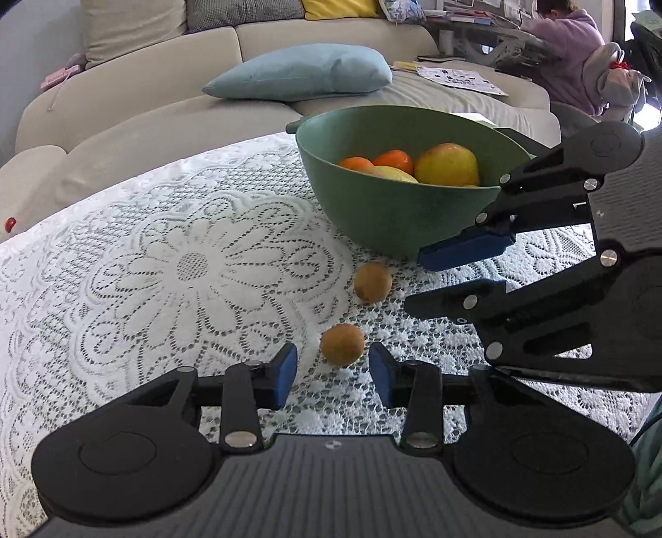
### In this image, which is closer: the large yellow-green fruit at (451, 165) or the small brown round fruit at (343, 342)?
the small brown round fruit

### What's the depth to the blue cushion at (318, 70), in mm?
585 millimetres

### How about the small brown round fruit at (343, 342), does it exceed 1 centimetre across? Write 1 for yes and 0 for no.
1

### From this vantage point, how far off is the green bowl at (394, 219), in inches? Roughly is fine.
7 inches

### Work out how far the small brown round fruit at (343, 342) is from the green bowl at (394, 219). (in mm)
80 millimetres

